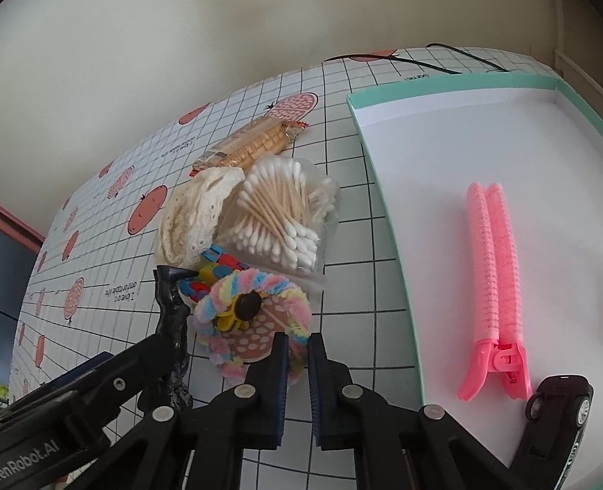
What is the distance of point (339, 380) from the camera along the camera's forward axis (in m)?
0.081

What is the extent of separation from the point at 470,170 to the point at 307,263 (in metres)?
0.124

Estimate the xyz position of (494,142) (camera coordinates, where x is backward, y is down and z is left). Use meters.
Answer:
(-0.146, -0.078, -0.141)

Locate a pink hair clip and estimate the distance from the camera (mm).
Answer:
(495, 285), 89 mm

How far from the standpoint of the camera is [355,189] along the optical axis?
173mm

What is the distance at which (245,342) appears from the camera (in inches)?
5.72

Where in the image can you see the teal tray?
(380, 173)

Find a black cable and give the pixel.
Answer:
(470, 56)

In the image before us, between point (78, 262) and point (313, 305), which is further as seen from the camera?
point (78, 262)

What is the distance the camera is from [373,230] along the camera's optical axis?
15.3 centimetres

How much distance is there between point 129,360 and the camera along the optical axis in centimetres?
8.4

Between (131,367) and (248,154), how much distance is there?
0.552ft

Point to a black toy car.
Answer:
[557, 419]

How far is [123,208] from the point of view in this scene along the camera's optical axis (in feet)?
1.019

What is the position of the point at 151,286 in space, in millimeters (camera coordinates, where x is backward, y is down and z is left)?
(-204, 34, 132)

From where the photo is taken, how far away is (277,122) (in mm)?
215

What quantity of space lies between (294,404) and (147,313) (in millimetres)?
147

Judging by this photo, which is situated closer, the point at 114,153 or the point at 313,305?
the point at 313,305

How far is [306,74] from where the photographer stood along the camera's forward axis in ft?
0.977

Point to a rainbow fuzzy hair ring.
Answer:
[253,318]

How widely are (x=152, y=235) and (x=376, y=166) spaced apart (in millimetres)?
218

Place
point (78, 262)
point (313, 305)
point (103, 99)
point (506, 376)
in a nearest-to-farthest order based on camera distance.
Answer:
point (506, 376), point (313, 305), point (78, 262), point (103, 99)
